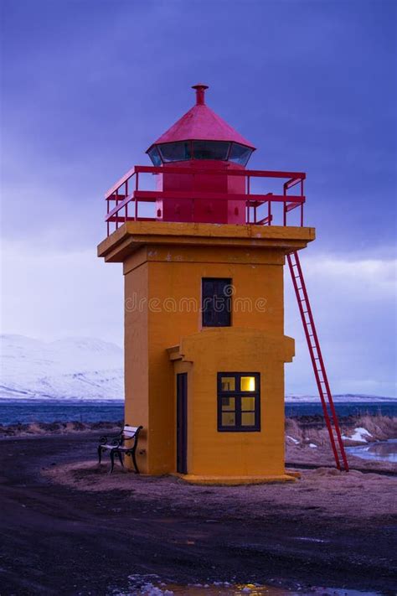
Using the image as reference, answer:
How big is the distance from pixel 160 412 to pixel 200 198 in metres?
4.50

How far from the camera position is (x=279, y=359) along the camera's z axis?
19141mm

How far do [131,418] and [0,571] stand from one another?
1177 cm

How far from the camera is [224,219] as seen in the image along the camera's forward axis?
20.6 meters

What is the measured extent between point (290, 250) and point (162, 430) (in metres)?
4.69

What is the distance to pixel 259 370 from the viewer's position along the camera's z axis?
1906cm

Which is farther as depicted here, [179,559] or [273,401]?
[273,401]

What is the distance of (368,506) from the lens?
14.8 m

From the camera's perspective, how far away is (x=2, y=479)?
67.6ft

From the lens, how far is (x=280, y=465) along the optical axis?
19000mm

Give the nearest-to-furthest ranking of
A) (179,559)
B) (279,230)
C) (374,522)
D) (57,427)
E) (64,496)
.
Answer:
(179,559), (374,522), (64,496), (279,230), (57,427)

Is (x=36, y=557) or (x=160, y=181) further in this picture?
(x=160, y=181)

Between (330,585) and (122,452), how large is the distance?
480 inches

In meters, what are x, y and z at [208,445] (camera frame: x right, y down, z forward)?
(0.18, 2.82, 18.66)

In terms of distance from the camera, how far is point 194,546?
1162 centimetres

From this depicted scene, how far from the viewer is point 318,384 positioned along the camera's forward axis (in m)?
20.8

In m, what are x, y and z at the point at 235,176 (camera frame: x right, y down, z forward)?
(0.79, -2.58, 20.70)

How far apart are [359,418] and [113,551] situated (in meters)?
43.0

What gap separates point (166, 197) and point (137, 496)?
5.98m

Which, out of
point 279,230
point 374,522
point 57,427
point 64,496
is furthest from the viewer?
point 57,427

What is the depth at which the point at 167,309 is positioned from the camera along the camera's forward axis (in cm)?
2012

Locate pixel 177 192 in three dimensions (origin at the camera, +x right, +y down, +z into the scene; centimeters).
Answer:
(-41, -211, 1947)

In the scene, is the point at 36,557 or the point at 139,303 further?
the point at 139,303
